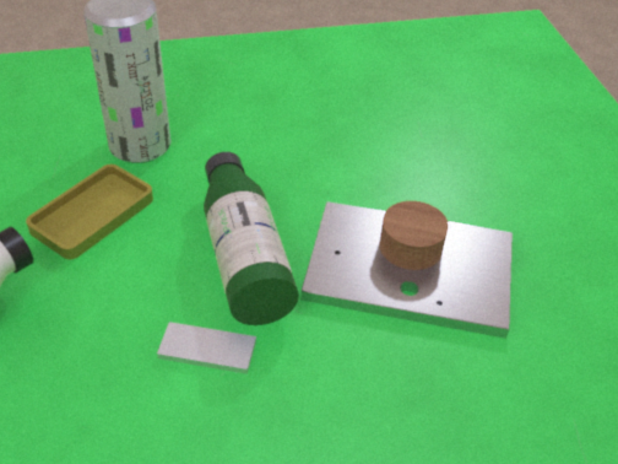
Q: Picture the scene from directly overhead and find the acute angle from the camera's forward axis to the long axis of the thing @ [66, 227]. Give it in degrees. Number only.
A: 34
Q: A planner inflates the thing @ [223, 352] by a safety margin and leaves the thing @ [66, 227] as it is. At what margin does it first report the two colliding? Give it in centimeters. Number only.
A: 9.9
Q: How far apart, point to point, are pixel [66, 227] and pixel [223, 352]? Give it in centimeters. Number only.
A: 17.3
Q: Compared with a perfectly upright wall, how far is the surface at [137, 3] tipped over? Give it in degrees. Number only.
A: 90
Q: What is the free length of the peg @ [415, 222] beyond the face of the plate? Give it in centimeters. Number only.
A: 2.4
